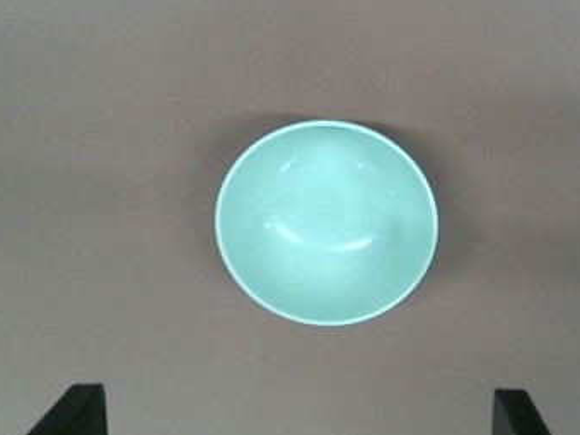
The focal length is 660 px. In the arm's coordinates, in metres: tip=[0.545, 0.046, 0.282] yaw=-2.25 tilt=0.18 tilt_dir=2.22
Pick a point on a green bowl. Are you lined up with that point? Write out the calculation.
Green bowl: pixel (324, 222)
Going straight down, the gripper lands at: (345, 135)
Offset right in the picture ~ -0.015 m
Offset up in the picture ~ -0.065 m
Picture right, in the arm's axes = (cos(yaw), sin(yaw)) = (cos(-2.25), sin(-2.25)) = (-0.628, -0.778)
Picture up, in the arm's axes = (-sin(yaw), cos(yaw)) = (0.778, -0.628)
Move = offset right * picture right + offset up * picture up = -0.015 * (-0.628, -0.778) + (-0.065) * (0.778, -0.628) = (-0.041, 0.052) m
Target = tip + move = (0.545, 0.046) + (-0.041, 0.052) = (0.504, 0.098) m
Distance to move = sqrt((-0.041)**2 + 0.052**2) = 0.066 m
Lined up (within 0.02 m)? 0.066 >= 0.02, so no
